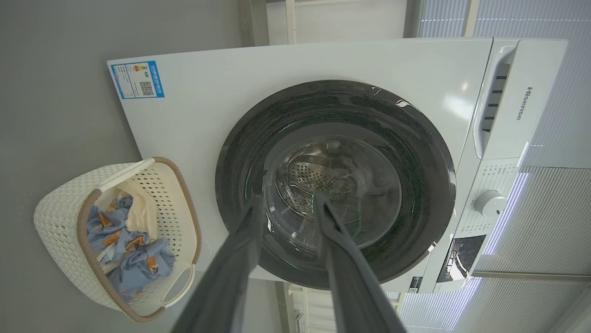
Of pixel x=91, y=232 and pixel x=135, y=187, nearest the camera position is pixel x=91, y=232.
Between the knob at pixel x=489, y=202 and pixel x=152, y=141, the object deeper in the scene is pixel x=152, y=141.
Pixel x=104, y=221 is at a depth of 37 cm.
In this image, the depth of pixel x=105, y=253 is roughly 35 cm.
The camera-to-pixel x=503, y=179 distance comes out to 36 cm.
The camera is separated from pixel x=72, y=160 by 35 cm.
